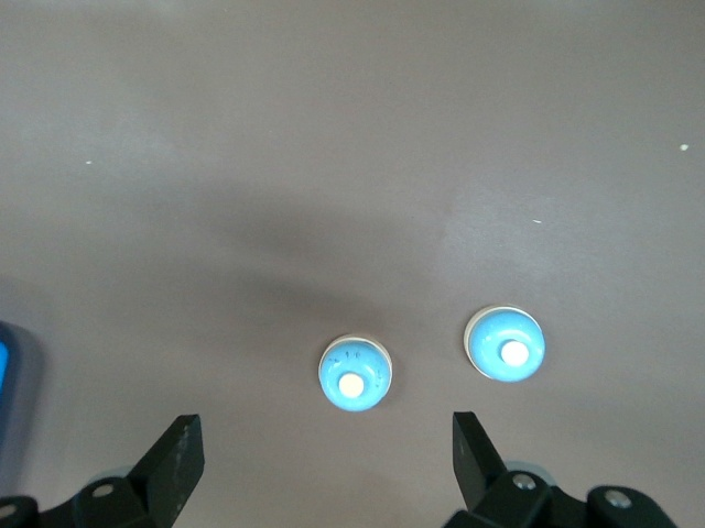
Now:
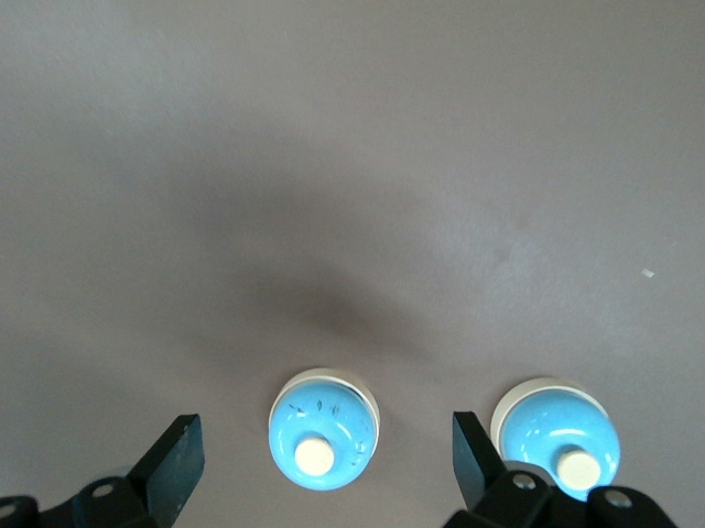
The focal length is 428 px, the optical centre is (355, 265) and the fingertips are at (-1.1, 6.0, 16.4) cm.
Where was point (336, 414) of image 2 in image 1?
[359, 357]
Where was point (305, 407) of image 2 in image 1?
[339, 357]
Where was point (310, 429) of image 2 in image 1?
[344, 370]
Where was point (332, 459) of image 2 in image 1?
[362, 385]
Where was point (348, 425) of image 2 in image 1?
[368, 362]
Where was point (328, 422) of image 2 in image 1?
[355, 363]
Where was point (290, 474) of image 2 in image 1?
[337, 402]
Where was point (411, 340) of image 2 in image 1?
[397, 302]
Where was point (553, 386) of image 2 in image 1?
[495, 308]
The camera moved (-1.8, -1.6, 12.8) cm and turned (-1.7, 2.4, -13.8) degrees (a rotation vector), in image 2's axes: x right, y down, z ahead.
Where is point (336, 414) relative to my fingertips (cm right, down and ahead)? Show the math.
Same point in image 1: (359, 357)
Lens distortion: small
With the camera's turn undone = (359, 357) rotated by (1.7, -2.4, 13.8) degrees = (321, 340)
Shift in y = 340 - 414 = -74 px
Pixels from centre = 340 - 265 = 75 px
Depth = (focal length * move down - pixels from centre * move ahead) / shift = (428 * (-1.6) - 75 * 12.8) / (-74) = (-684.8 - 960) / (-74) = -1644.8 / (-74) = 22.2 cm
Right of the camera = (x - centre x) * depth / focal length = (336 - 355) * 22.2 / 428 = -1.0 cm
Down from the camera = (y - centre y) * depth / focal length = (414 - 265) * 22.2 / 428 = 7.7 cm
From the fingertips = (right, down, depth) - fingertips = (-1.0, 7.7, 22.2) - (-1.1, 6.0, 16.4) = (0.1, 1.7, 5.8) cm
Between the fingers? no
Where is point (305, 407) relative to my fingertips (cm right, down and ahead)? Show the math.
Same point in image 1: (339, 357)
Lens distortion: small
With the camera's turn undone = (339, 357) rotated by (1.7, -2.4, 13.8) degrees = (301, 336)
Shift in y = 336 - 407 = -71 px
Pixels from centre = 336 - 265 = 71 px
Depth = (focal length * move down - pixels from centre * move ahead) / shift = (428 * (-1.6) - 71 * 12.8) / (-71) = (-684.8 - 908.8) / (-71) = -1593.6 / (-71) = 22.4 cm
Right of the camera = (x - centre x) * depth / focal length = (305 - 355) * 22.4 / 428 = -2.6 cm
Down from the camera = (y - centre y) * depth / focal length = (407 - 265) * 22.4 / 428 = 7.4 cm
From the fingertips = (right, down, depth) - fingertips = (-2.6, 7.4, 22.4) - (-1.1, 6.0, 16.4) = (-1.5, 1.4, 6.0) cm
Between the fingers? no
